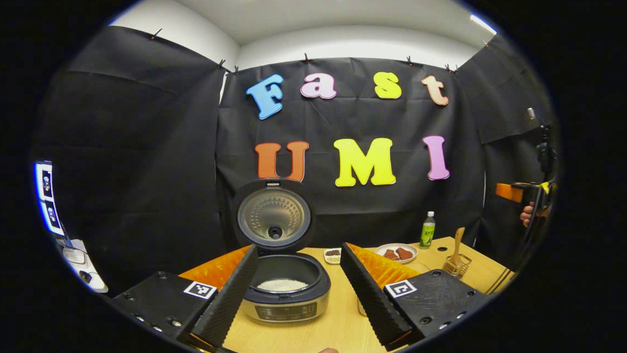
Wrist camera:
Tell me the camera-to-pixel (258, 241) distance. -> 17.3 in
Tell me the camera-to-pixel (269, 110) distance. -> 38.5 in
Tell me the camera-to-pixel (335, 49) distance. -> 51.7 in
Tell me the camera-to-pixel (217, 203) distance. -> 37.2 in
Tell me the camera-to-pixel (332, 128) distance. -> 37.7 in
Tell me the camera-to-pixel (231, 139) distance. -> 37.9 in
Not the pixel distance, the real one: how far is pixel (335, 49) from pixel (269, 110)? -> 45.8 in
